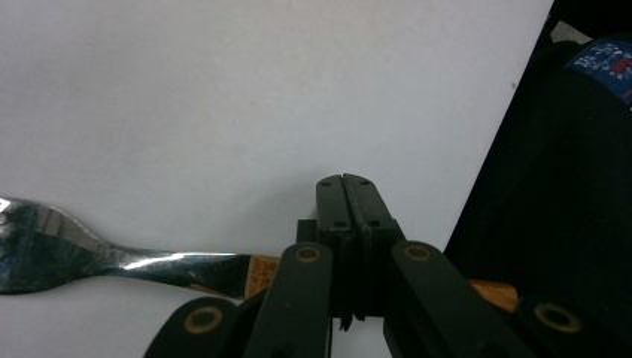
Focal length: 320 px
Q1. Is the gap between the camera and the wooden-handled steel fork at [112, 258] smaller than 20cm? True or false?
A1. True

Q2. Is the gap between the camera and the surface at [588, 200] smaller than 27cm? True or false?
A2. True

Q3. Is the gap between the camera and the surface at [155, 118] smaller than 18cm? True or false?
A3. True

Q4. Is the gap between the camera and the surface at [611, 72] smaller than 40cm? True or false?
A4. True

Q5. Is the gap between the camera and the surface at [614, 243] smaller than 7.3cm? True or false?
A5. False

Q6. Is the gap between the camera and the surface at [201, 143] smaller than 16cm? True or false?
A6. True

